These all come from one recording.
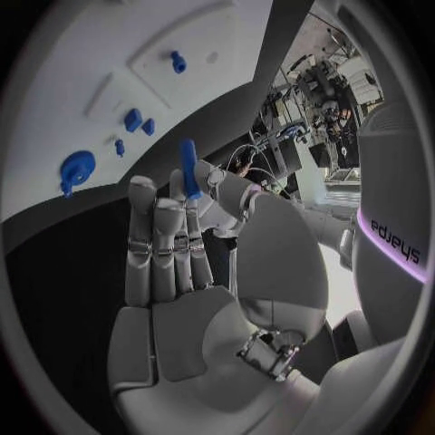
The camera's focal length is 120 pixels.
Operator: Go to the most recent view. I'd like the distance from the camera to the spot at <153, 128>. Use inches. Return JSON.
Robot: {"result_in": 6.3}
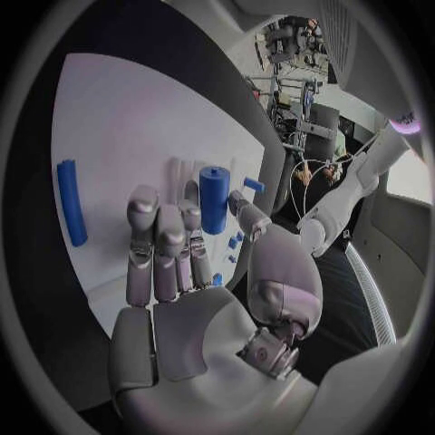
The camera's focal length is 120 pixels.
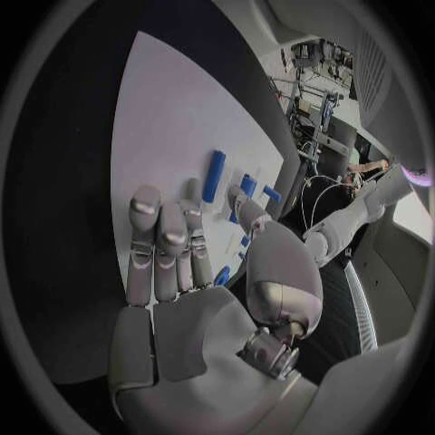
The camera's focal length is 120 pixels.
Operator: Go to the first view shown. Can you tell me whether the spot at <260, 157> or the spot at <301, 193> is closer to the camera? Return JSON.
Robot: {"result": "spot at <260, 157>"}
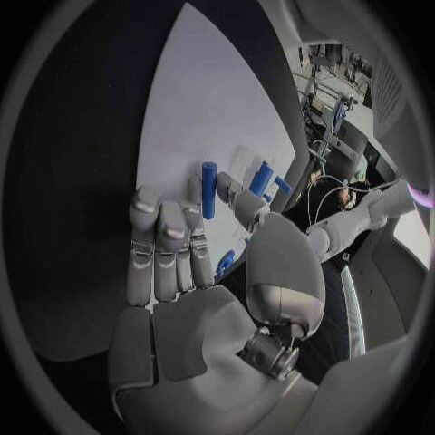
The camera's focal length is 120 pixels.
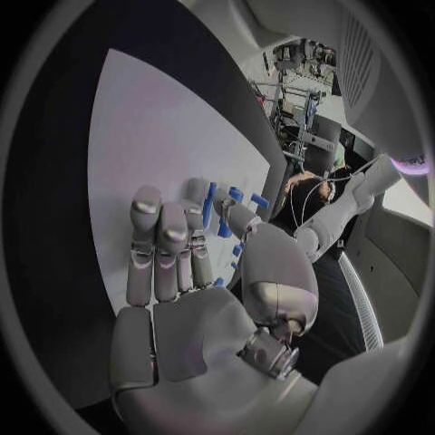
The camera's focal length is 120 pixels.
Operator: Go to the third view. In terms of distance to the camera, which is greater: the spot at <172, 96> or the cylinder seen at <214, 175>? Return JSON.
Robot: {"result": "cylinder seen at <214, 175>"}
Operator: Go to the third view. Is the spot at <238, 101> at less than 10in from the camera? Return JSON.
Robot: {"result": true}
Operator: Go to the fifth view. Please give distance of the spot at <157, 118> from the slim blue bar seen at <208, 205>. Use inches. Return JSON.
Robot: {"result_in": 3.7}
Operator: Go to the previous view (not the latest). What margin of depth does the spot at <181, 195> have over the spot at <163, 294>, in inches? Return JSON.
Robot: {"result_in": 1.8}
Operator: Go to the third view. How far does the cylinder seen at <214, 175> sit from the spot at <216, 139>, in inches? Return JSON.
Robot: {"result_in": 1.3}
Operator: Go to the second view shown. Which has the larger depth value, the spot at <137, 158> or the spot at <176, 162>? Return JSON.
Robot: {"result": "spot at <176, 162>"}
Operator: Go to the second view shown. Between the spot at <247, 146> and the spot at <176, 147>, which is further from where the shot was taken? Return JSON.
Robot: {"result": "spot at <247, 146>"}
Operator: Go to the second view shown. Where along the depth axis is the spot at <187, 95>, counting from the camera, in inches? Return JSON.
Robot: {"result_in": 4.2}
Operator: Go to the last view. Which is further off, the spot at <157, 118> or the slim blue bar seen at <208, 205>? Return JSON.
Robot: {"result": "slim blue bar seen at <208, 205>"}
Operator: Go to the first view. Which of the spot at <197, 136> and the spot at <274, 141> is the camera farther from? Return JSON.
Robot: {"result": "spot at <274, 141>"}
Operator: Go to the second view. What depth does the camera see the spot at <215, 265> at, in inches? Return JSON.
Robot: {"result_in": 11.4}
